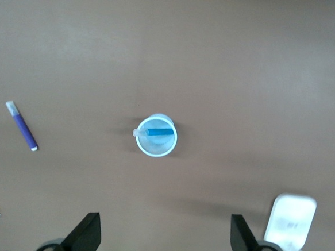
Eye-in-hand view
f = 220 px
**teleop check: sideways distance from claw to the blue cup at pixel (x=155, y=149)? Reply in plain English.**
0.050 m to the left to line up with the blue cup at pixel (x=155, y=149).

**How far must I push the gripper forward so the fingertips line up with the blue cup at pixel (x=155, y=149)? Reply in plain English.**
Still 0.373 m.

